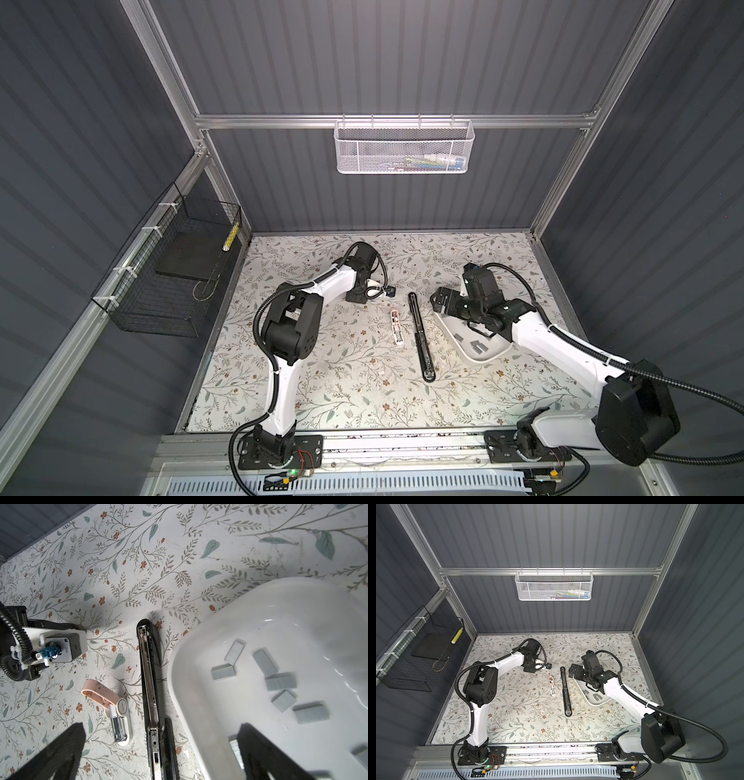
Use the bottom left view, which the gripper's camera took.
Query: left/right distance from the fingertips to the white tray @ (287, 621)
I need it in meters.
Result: right: 0.142 m
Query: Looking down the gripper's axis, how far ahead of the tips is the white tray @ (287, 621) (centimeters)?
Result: 10.5 cm
